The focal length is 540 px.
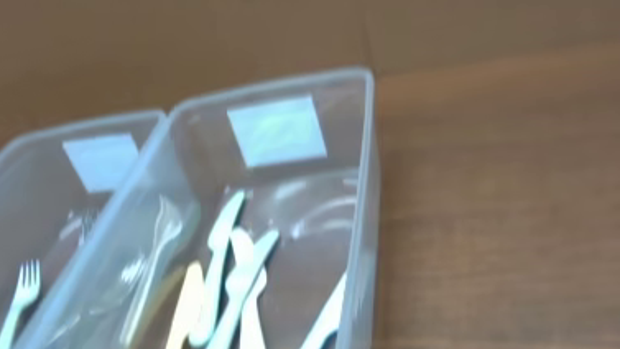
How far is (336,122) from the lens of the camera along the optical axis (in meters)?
0.477

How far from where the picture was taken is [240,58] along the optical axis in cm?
67.3

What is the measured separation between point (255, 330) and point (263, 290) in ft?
0.139

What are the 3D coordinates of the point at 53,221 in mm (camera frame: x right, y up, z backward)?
(-272, -50, -558)

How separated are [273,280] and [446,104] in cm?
27.1

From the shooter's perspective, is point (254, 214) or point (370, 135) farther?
point (254, 214)

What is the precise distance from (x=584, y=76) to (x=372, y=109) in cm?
26.3

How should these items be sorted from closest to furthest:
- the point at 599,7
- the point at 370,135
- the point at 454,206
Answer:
the point at 370,135 < the point at 454,206 < the point at 599,7

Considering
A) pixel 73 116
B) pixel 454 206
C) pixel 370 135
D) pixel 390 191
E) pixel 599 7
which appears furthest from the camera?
pixel 73 116

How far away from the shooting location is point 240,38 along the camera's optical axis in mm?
655

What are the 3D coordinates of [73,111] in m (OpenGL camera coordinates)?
(-0.347, 0.092, -0.779)

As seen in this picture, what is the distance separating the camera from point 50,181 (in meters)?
0.557

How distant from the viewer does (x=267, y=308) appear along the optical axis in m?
0.399

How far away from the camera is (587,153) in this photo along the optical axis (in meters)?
0.445

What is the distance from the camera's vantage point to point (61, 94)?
762mm

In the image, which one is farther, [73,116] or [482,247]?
[73,116]

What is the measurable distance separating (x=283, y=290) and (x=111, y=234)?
0.135 meters

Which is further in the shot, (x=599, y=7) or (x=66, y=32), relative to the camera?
(x=66, y=32)

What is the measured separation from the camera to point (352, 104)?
0.460 m

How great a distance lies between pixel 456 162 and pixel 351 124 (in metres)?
0.101

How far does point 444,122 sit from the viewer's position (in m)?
0.537

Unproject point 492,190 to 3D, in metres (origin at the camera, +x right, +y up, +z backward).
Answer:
(0.150, -0.013, -0.441)

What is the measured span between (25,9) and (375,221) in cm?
54.9
